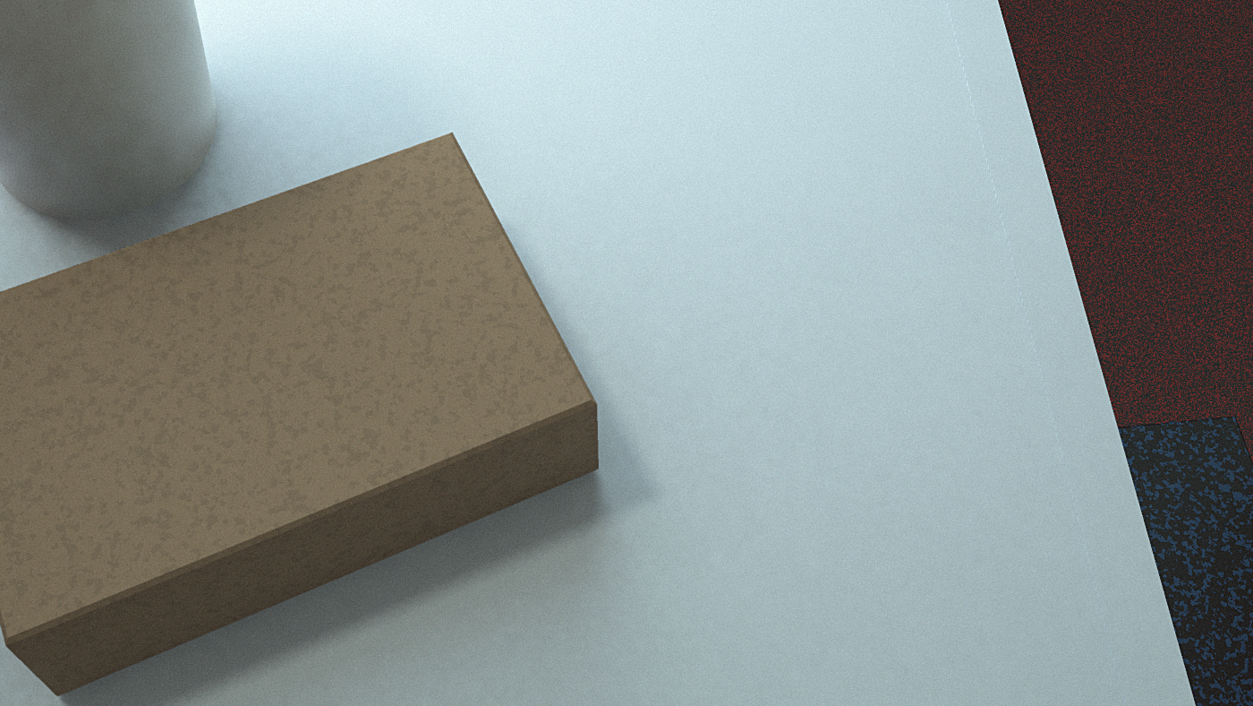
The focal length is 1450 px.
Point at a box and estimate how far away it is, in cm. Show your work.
Pixel: (269, 409)
Endpoints: (177, 229), (325, 582)
Apparent size = √((325 − 177)² + (582 − 229)²) = 383 px
True size ≈ 7.0 cm
Depth = focal length × true size / apparent size = 1450 × 7.0 / 383 = 26.5 cm
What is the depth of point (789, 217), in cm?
29.8
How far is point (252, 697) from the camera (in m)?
0.24
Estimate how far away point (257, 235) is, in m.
0.26
